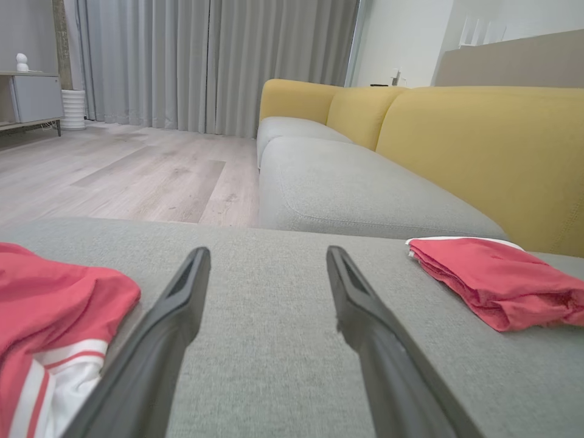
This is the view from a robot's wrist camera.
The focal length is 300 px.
> What's the depth of the surface at x=338, y=122 in this frame? No need to be exact. Tell me briefly.
Approximately 2.4 m.
> the depth at the surface at x=16, y=194? No need to be exact. Tell me briefly.
1.2 m or so.
> What's the range from the camera to the surface at x=64, y=191? No need to be exact. Tell me briefly.
Somewhere near 1.3 m.
> Is the surface at x=507, y=371 or the surface at x=7, y=203 the nearer one? Answer in a sentence.
Pretty sure it's the surface at x=507, y=371.
> If you measured from the camera, how much farther would the surface at x=185, y=190 be than the surface at x=166, y=250? No need to be exact. Tell me briefly.
1.3 m behind.
> Distance from the surface at x=338, y=122 to the surface at x=507, y=371? No need to be exact. Tell me briefly.
Estimated: 2.3 m.
